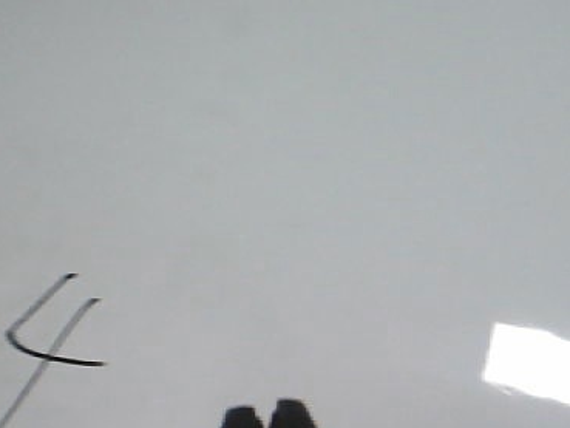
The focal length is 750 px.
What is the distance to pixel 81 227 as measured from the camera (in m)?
0.48

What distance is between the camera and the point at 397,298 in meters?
0.40

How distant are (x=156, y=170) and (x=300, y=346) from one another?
16.9 centimetres

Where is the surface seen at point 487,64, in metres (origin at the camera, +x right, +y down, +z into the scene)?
(0.124, -0.091, 0.474)

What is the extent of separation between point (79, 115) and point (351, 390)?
298 millimetres

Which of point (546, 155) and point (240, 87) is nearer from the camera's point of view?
point (546, 155)

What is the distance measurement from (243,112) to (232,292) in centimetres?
13.8

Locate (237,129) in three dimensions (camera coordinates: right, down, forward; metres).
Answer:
(-0.031, -0.055, 0.497)

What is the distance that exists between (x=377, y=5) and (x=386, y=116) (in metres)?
0.10

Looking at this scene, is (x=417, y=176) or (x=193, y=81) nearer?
(x=417, y=176)

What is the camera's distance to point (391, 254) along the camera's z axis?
16.22 inches

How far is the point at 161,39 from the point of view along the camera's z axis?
573 millimetres

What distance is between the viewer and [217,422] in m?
0.38

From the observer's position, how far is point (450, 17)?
1.659 ft

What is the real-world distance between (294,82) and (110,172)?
5.37 inches

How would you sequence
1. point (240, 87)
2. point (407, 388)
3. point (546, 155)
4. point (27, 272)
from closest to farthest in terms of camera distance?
point (407, 388)
point (546, 155)
point (27, 272)
point (240, 87)

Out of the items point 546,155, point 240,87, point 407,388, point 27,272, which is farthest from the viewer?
point 240,87

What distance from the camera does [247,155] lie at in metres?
0.48

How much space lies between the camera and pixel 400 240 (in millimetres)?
415

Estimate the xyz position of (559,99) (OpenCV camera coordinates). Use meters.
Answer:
(0.158, -0.065, 0.444)

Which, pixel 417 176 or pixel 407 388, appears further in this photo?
pixel 417 176

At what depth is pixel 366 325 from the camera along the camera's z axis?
390 millimetres

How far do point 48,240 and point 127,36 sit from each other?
18.6cm
